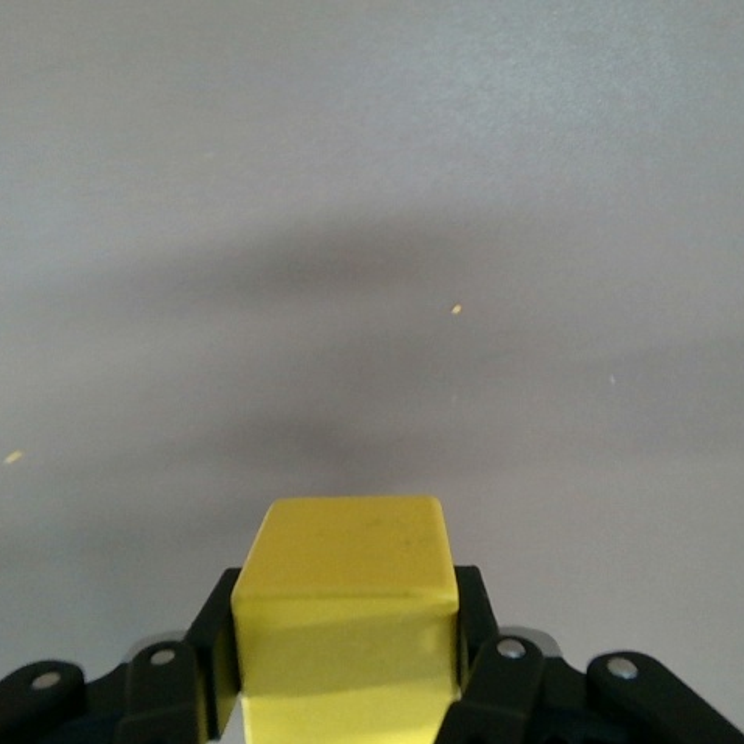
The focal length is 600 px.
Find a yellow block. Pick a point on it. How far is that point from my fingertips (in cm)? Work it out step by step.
Where the fingertips would meet: pixel (351, 595), depth ≈ 16.4 cm
Yellow block: pixel (344, 598), depth ≈ 12.3 cm
Ahead = object depth - fingertip depth = 12.3 - 16.4 = -4.1 cm
Right of the fingertips ≈ 0.1 cm
Down from the fingertips ≈ -1.4 cm
Straight-line distance = √(ahead² + right² + down²) = √((-4.1)² + 0.1² + (-1.4)²) = 4.3 cm
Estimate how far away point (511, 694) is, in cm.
10.0
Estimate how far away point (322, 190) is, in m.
0.27
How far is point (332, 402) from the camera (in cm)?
30.4
